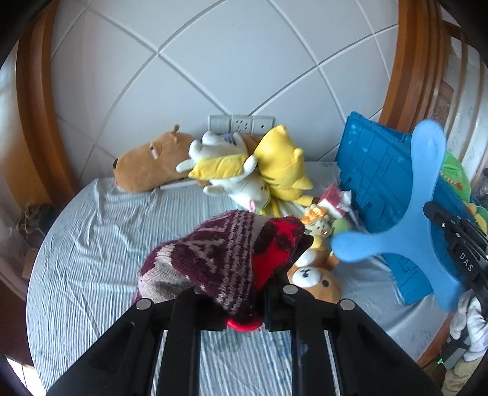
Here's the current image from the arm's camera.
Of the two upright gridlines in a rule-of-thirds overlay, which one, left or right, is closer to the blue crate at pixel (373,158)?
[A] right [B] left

A

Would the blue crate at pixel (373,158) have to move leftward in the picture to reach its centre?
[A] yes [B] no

A

